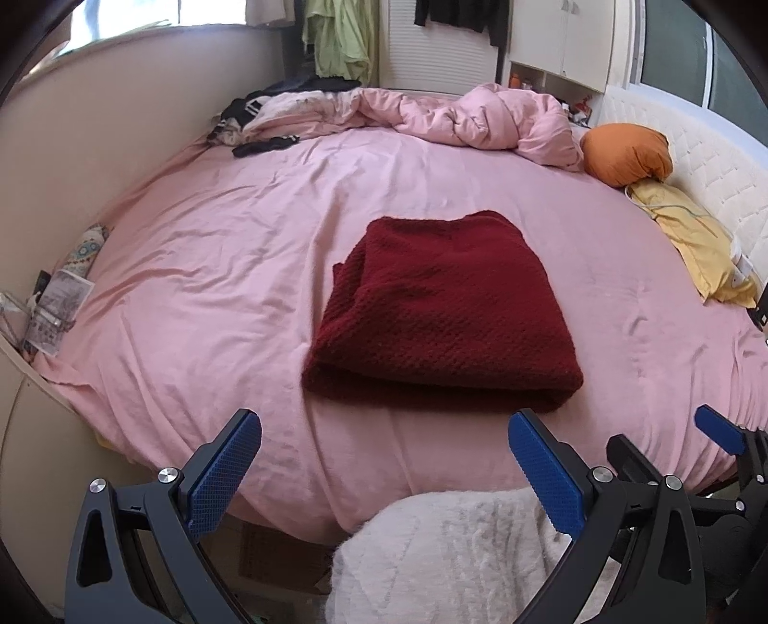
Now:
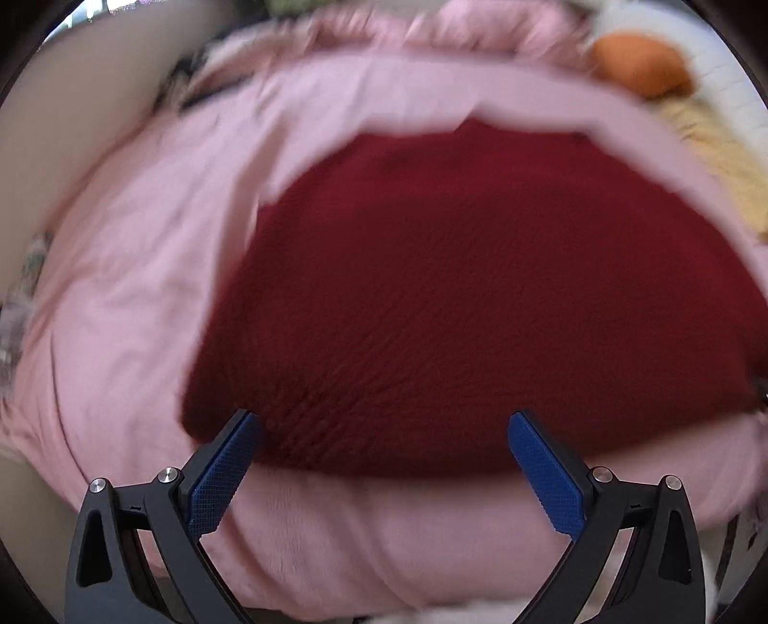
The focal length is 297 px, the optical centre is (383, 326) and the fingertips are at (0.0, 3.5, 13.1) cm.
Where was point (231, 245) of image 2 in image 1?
[316, 284]
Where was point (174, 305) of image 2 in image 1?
[273, 312]
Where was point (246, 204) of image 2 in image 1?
[321, 258]
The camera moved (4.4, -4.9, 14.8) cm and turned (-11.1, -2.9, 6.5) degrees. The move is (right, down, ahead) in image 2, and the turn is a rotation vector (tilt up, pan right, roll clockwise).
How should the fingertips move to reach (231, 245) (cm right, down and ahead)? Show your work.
Same point in image 1: (316, 284)
Lens distortion: too large to triangulate
Depth by eye ≈ 21.1 cm
Right of the camera ≈ -12.3 cm
Down from the camera ≈ -6.6 cm
From the fingertips = (right, down, depth) − fingertips = (-12.3, -6.6, 21.1) − (0.0, 3.5, 13.1) = (-12.3, -10.1, 8.0) cm
Between the fingers? no
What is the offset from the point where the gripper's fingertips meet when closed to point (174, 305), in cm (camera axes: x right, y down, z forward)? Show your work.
Same point in image 1: (273, 312)
Lens distortion: too large to triangulate
Depth by eye ≈ 18.7 cm
Right of the camera ≈ -16.1 cm
Down from the camera ≈ -1.7 cm
From the fingertips = (right, down, depth) − fingertips = (-16.1, -1.7, 18.7) − (0.0, 3.5, 13.1) = (-16.1, -5.2, 5.6) cm
Between the fingers? no
